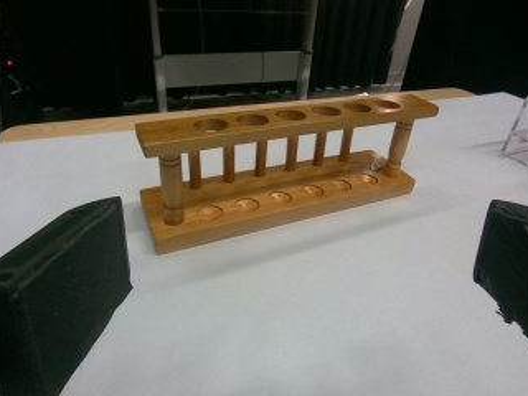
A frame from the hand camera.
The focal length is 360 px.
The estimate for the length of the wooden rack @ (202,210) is 23.1 cm.
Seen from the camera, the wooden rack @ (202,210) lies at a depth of 27.7 cm.
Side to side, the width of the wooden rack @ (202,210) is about 9.0 cm.
